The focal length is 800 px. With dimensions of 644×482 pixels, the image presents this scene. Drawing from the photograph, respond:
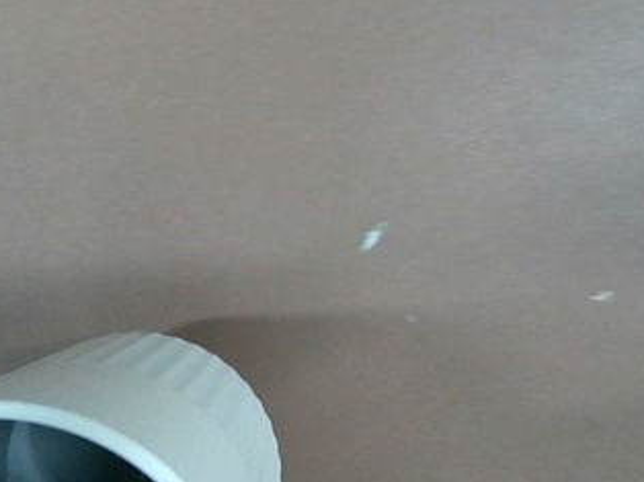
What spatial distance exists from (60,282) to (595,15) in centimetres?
17.3

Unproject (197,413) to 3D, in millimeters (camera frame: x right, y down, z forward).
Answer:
(-25, 34, 156)

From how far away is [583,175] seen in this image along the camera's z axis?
228 mm

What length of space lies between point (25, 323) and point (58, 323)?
0.033 ft

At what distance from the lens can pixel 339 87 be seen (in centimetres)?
22.9

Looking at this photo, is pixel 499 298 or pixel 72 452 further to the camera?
pixel 499 298

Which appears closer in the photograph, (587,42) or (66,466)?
(66,466)

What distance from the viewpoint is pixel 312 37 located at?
0.752ft

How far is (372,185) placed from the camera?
0.231 m

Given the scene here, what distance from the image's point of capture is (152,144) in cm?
23.3

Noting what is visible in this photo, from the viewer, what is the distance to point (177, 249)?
23.4 cm

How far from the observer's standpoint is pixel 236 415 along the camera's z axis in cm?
18.2

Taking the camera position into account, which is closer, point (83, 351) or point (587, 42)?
point (83, 351)

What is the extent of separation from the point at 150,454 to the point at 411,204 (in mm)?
128

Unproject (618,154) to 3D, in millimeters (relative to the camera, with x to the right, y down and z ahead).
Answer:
(84, -24, 227)

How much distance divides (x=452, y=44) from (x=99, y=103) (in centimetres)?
10.4

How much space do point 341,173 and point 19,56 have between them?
0.330 ft

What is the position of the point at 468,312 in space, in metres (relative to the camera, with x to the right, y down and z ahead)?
(0.043, 0.021, 0.231)

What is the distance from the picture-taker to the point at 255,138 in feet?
0.760

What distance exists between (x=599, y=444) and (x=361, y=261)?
8.8 centimetres

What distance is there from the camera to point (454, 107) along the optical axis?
22.8 cm
